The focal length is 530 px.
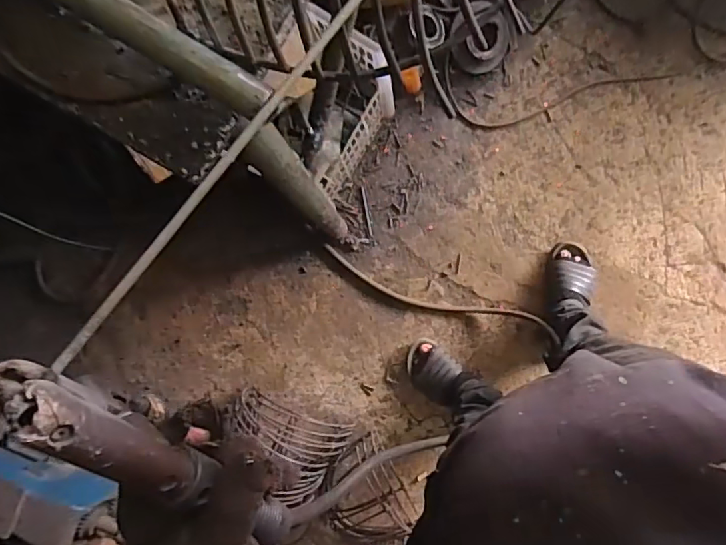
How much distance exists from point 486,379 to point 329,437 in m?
0.385

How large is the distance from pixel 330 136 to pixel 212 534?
2.950 feet

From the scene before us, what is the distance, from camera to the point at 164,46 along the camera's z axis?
336mm

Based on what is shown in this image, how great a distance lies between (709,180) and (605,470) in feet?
3.913

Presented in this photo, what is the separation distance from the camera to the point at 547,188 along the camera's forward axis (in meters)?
1.219

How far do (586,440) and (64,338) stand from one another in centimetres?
129.1

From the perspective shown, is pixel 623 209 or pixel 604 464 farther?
pixel 623 209

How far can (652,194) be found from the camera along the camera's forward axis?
46.94 inches

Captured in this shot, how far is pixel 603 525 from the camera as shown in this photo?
21.6 cm

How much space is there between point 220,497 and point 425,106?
1.100 metres

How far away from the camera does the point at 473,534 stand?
263 mm

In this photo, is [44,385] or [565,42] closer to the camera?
[44,385]

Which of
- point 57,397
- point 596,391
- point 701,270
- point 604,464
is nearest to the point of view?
point 57,397

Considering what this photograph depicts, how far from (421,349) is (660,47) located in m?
0.876

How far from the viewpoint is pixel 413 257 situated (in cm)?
123.8

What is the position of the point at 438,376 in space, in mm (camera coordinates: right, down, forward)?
(173, 237, 1164)

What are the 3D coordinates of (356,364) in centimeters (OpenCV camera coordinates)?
(-1.0, 22.2, 123.9)

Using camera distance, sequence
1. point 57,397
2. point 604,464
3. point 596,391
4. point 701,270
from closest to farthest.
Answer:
point 57,397
point 604,464
point 596,391
point 701,270

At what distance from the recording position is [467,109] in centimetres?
124.4

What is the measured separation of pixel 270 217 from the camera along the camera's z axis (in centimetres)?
128.6

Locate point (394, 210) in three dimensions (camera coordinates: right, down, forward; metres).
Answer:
(0.079, -0.136, 1.244)

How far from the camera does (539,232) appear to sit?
121.0cm
